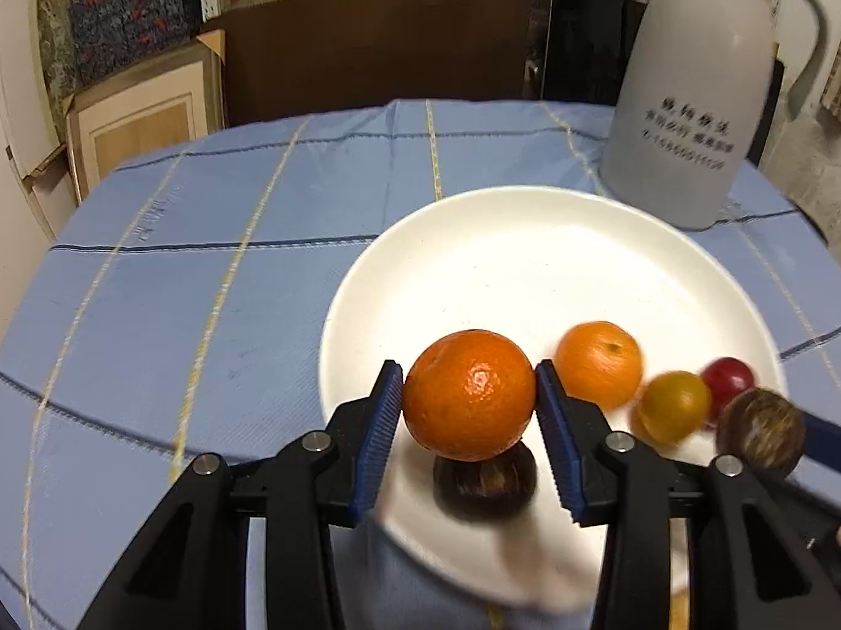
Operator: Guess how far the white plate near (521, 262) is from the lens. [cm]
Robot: 25.1 cm
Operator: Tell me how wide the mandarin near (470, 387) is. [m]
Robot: 0.041 m
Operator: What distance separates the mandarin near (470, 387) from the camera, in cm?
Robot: 10.4 cm
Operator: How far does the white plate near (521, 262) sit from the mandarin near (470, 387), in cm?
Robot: 15.7 cm
